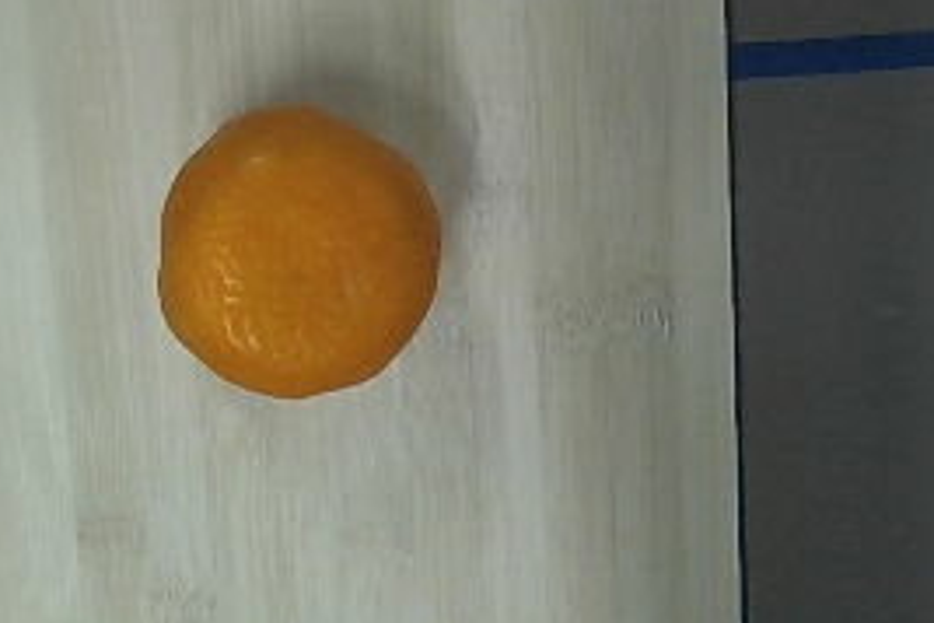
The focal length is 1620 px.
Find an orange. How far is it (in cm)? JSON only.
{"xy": [302, 225], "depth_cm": 38.3}
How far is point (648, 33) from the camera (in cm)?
44.3
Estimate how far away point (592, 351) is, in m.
0.460
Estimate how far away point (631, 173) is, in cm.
45.0
